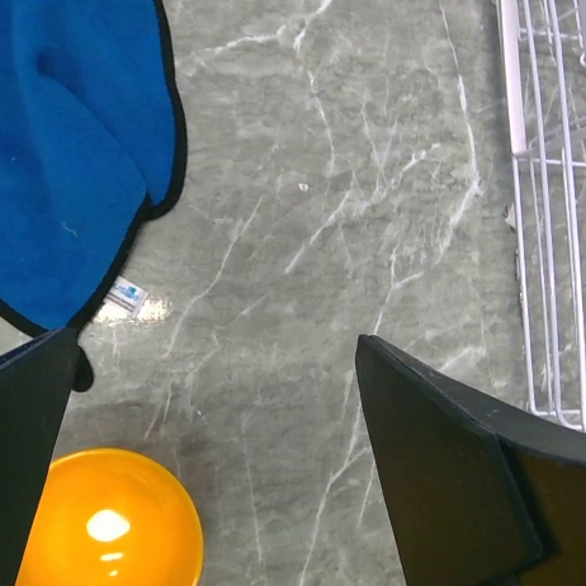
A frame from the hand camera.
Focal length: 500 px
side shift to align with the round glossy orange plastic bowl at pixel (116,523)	6.6 centimeters left
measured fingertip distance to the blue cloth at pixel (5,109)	27.1 centimeters
